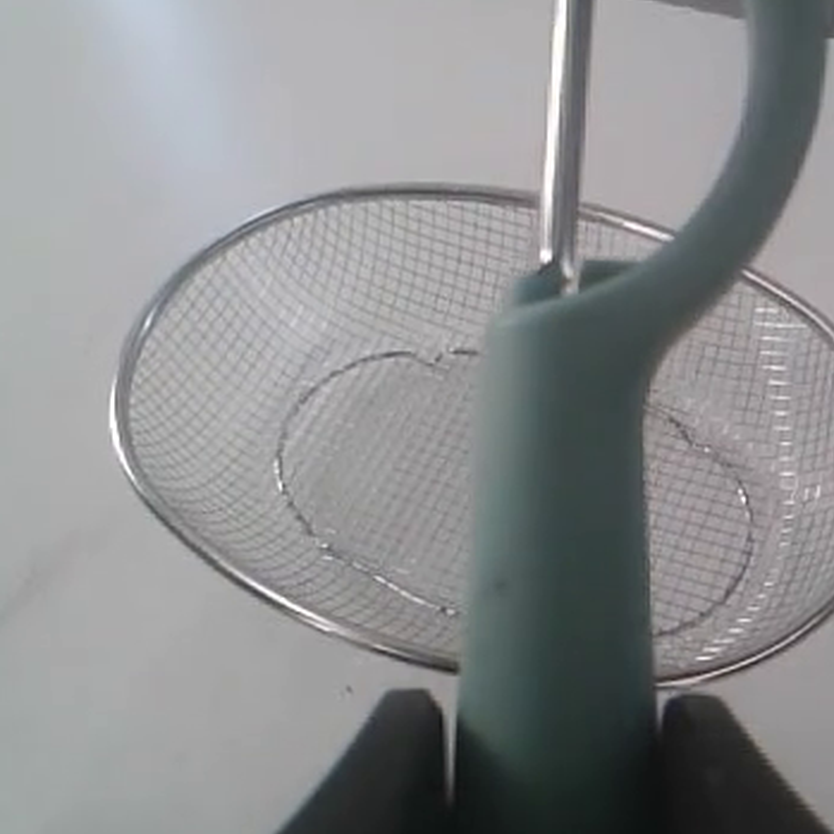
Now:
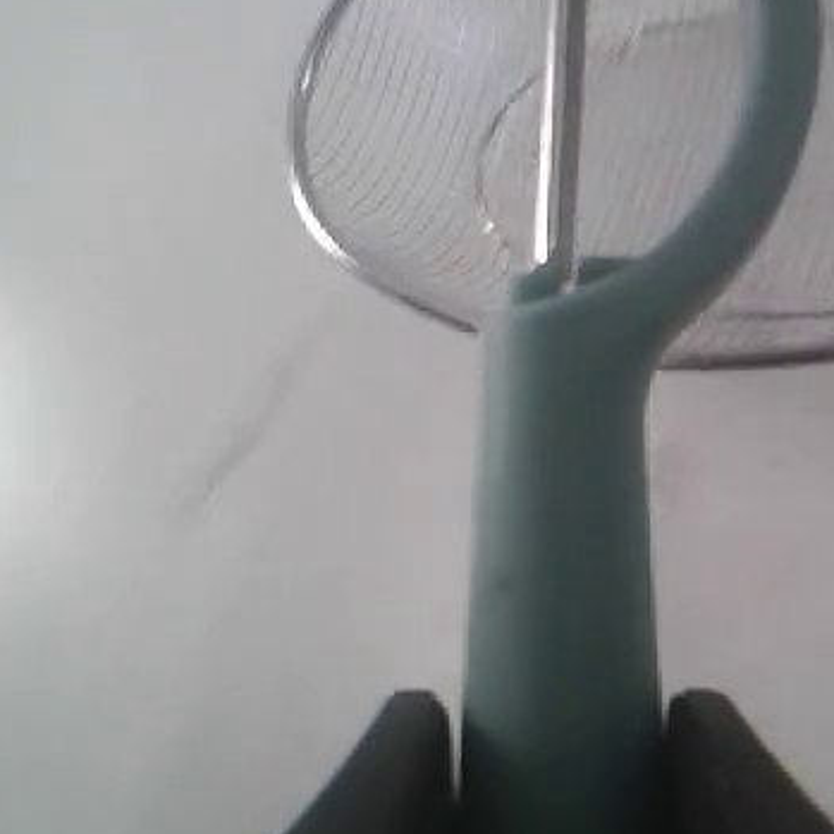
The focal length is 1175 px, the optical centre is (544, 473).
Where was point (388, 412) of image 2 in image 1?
[144, 634]
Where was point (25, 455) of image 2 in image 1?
out of view
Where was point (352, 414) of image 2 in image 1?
[107, 629]
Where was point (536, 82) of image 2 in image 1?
[353, 370]
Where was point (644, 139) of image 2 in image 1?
[437, 444]
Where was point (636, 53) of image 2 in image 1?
[445, 370]
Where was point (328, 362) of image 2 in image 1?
[95, 573]
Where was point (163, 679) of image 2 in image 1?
out of view
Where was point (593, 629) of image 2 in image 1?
moved
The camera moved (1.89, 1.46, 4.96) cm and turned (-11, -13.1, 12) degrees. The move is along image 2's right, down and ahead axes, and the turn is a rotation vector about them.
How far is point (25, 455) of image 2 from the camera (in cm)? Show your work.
In image 1: out of view, so can't triangulate
Estimated depth ~ 52.3 cm
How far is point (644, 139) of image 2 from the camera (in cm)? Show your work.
In image 1: (437, 444)
Lens distortion: small
With the camera's turn undone = (437, 444) rotated by (11, 13.1, -12) degrees = (678, 209)
Parallax in y = 209 - 139 = 70 px
Pixels from centre = 209 - 473 = -264 px
Depth = (focal length * move down - pixels from centre * move ahead) / parallax = (1175 * 1.46 - (-264) * 4.96) / 70 = (1715.5 - (-1309.44)) / 70 = 3024.94 / 70 = 43.2 cm
